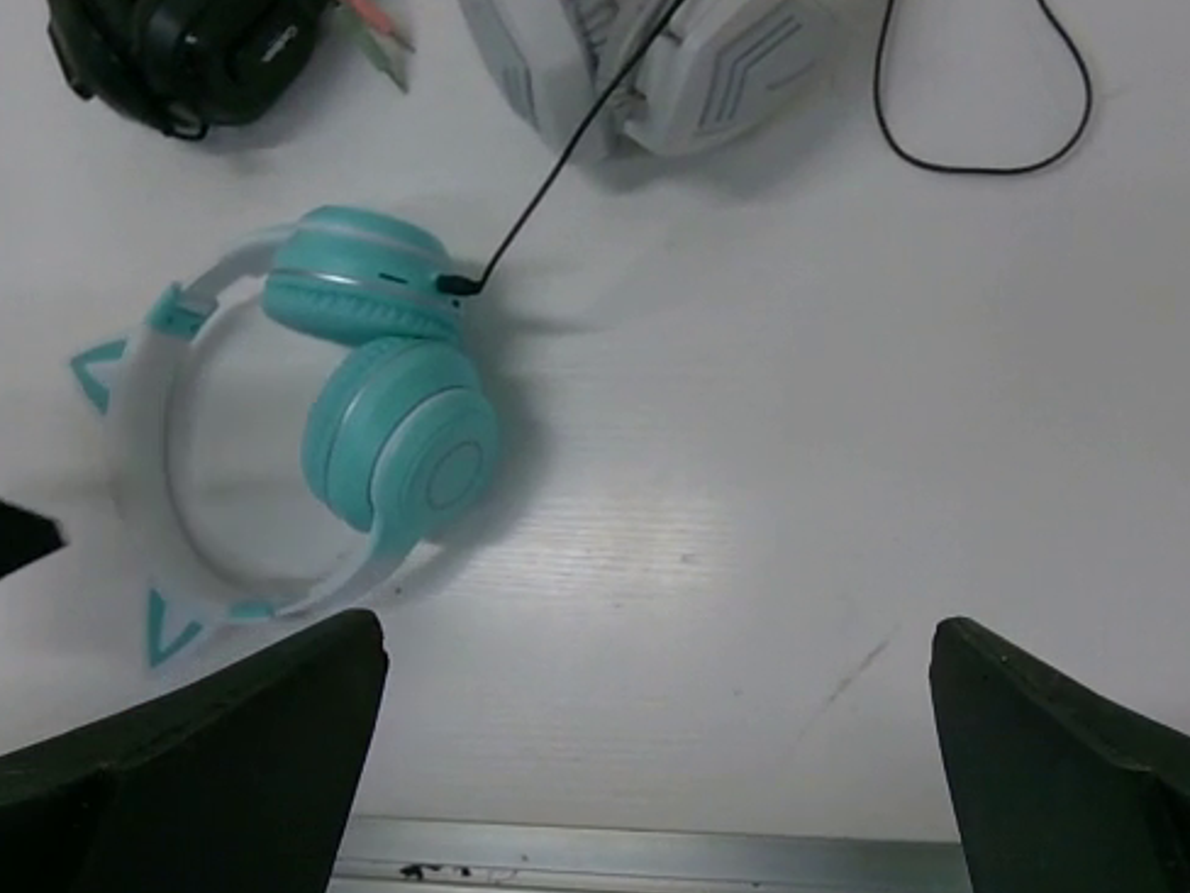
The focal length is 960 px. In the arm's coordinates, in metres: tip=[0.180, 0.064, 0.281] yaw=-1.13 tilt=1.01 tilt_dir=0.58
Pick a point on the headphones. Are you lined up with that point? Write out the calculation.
Headphones: pixel (188, 42)
Where the gripper would land if it went straight down: (816, 635)
Gap right in the picture ≈ -0.275 m
Gap up in the picture ≈ 0.267 m
Picture right, in the arm's axes = (cos(yaw), sin(yaw)) = (cos(-1.13), sin(-1.13)) = (0.427, -0.904)
Picture up, in the arm's axes = (-sin(yaw), cos(yaw)) = (0.904, 0.427)
Move = gap right × picture right + gap up × picture up = -0.275 × (0.427, -0.904) + 0.267 × (0.904, 0.427) = (0.124, 0.363) m
Target = tip + move = (0.180, 0.064) + (0.124, 0.363) = (0.304, 0.427) m
Length of the move = √(0.124² + 0.363²) = 0.384 m
Lined up (within 0.02 m)? 0.384 ≥ 0.02, so no
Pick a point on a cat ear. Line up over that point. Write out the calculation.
Cat ear: pixel (96, 362)
Where the gripper would land if it went straight down: (816, 635)
Gap right in the picture ≈ -0.353 m
Gap up in the picture ≈ 0.132 m
Picture right, in the arm's axes = (cos(yaw), sin(yaw)) = (cos(-1.13), sin(-1.13)) = (0.427, -0.904)
Picture up, in the arm's axes = (-sin(yaw), cos(yaw)) = (0.904, 0.427)
Move = gap right × picture right + gap up × picture up = -0.353 × (0.427, -0.904) + 0.132 × (0.904, 0.427) = (-0.031, 0.375) m
Target = tip + move = (0.180, 0.064) + (-0.031, 0.375) = (0.149, 0.439) m
Length of the move = √((-0.031)² + 0.375²) = 0.376 m
Lined up already (within 0.02 m)? 0.376 ≥ 0.02, so no
